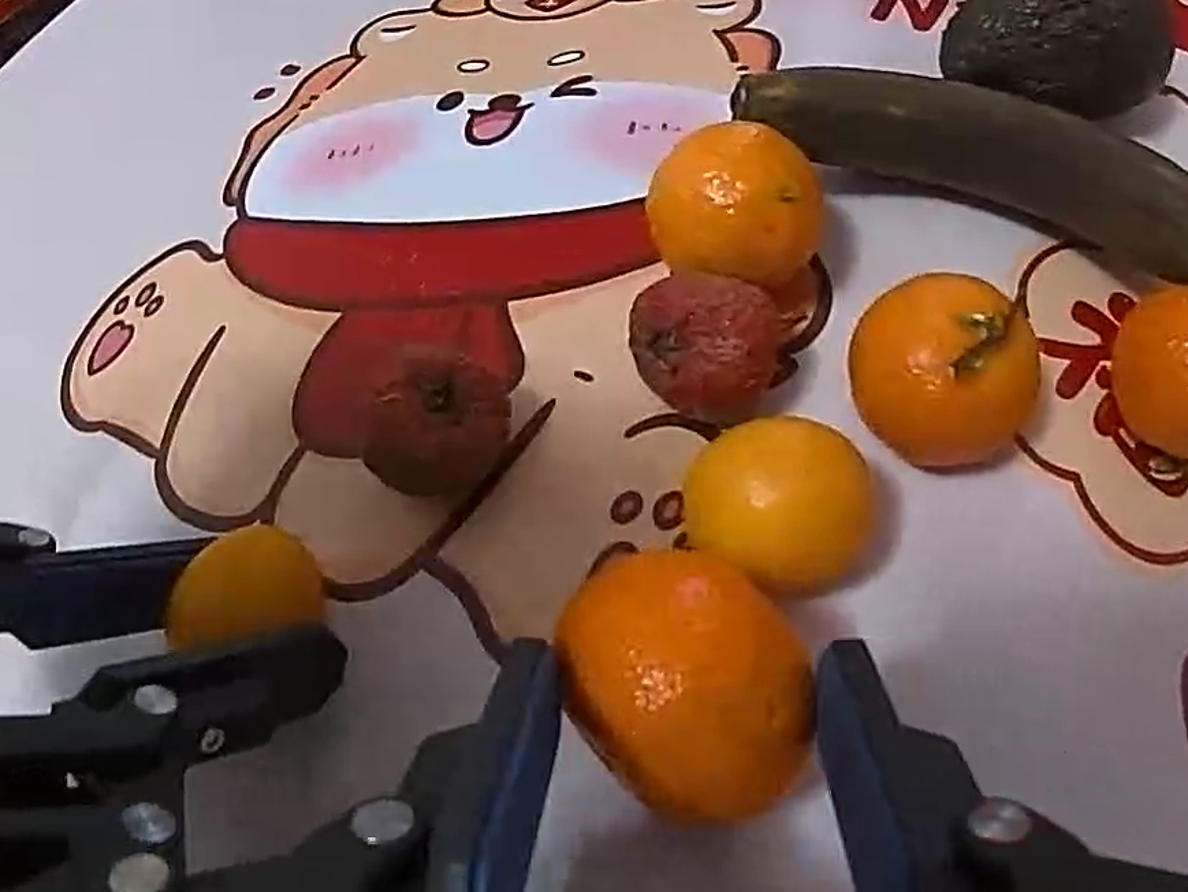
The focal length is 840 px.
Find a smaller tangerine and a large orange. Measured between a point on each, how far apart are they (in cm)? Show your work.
Smaller tangerine: pixel (945, 357), depth ≈ 14.9 cm
Large orange: pixel (686, 672), depth ≈ 11.3 cm
Gap across the image ≈ 6.7 cm
Depth gap = 14.9 − 11.3 = 3.6 cm
Distance = √(gap across the image² + depth gap²) = √(6.7² + 3.6²) = 7.6 cm
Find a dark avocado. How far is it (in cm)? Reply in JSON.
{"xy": [1075, 29], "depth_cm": 19.2}
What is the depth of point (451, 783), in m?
0.086
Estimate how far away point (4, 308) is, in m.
0.221
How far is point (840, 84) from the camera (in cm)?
18.9
